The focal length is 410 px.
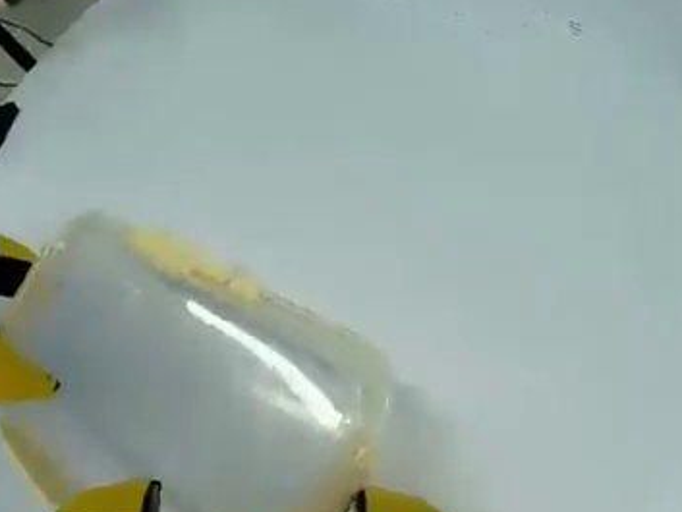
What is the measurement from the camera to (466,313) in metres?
0.190

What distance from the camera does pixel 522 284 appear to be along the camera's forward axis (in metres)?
0.190

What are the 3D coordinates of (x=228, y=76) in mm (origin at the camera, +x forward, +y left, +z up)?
(302, 84, 149)

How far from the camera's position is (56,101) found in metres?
0.375

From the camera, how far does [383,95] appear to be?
25.8 centimetres

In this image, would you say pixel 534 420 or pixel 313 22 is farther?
pixel 313 22

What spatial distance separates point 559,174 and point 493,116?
55mm

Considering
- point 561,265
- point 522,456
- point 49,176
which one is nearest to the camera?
point 522,456

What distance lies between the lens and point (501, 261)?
198mm

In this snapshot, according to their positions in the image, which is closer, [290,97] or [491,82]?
[491,82]

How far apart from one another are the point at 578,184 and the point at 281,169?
7.15 inches

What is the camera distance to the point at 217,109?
0.287 m

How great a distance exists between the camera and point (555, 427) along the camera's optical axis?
159 mm

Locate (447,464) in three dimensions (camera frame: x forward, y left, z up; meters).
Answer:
(0.162, -0.052, -0.091)

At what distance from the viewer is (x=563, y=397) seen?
16.5 centimetres

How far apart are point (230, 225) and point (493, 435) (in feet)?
0.605

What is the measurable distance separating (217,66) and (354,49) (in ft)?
0.391
